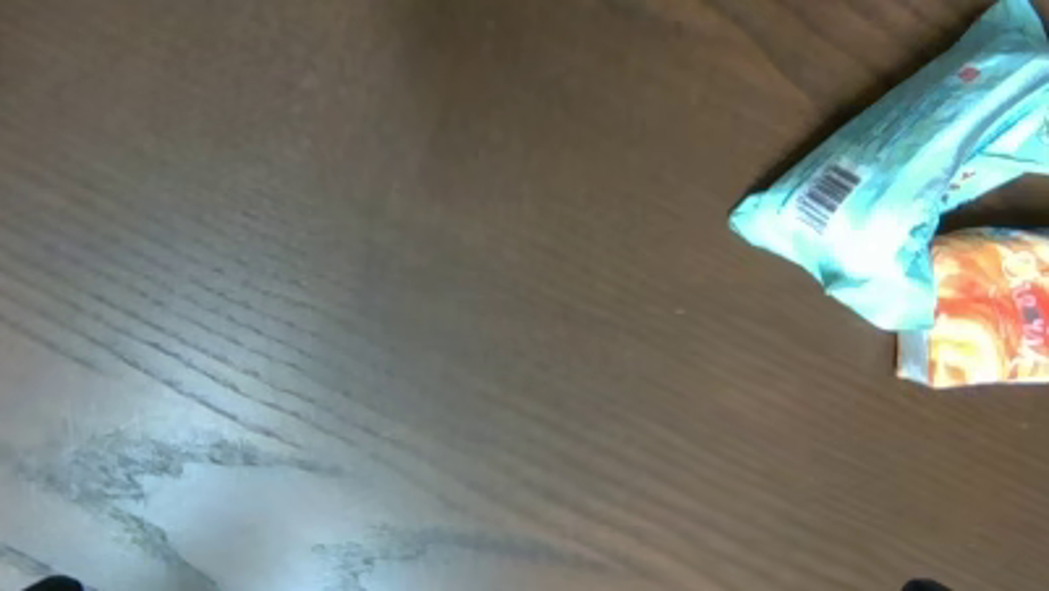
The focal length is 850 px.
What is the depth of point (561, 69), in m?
0.29
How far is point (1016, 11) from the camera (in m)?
0.30
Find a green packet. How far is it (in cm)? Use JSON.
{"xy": [997, 116], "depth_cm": 26.1}
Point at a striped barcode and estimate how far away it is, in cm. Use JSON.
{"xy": [825, 194], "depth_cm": 27.8}
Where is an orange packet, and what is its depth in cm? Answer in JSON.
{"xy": [1034, 299], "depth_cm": 29.0}
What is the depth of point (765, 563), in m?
0.33
